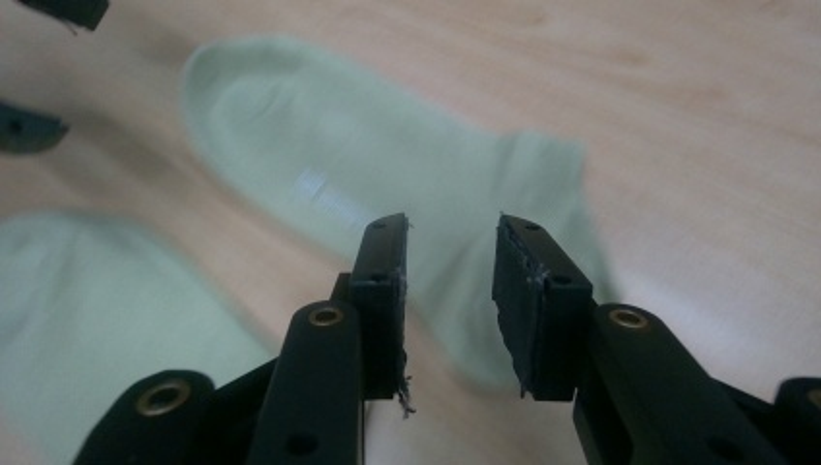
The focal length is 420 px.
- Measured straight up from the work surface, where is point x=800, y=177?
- about 0.0 cm
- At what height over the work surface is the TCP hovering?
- about 4.8 cm
